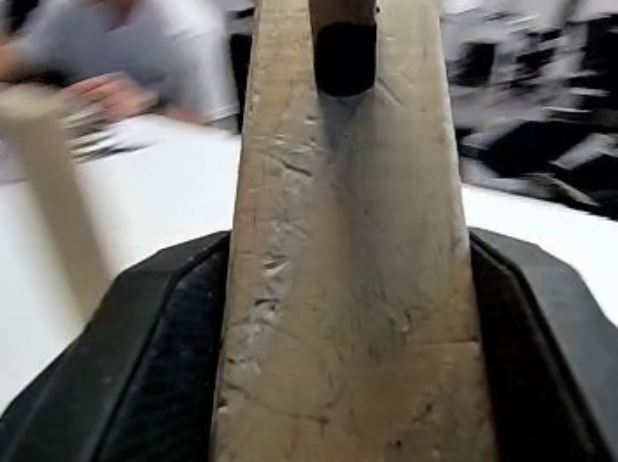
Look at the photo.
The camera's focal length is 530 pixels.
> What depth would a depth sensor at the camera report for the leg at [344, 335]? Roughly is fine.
0.08 m
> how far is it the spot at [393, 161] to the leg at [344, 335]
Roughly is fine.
0.03 m
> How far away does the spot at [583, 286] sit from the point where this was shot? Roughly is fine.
0.07 m
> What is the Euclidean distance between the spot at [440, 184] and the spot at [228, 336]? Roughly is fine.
0.04 m
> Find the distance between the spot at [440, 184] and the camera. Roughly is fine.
0.09 m
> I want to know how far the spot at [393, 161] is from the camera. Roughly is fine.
0.09 m
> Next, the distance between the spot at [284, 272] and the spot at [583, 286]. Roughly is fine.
0.04 m
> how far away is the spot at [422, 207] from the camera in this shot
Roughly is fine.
0.09 m
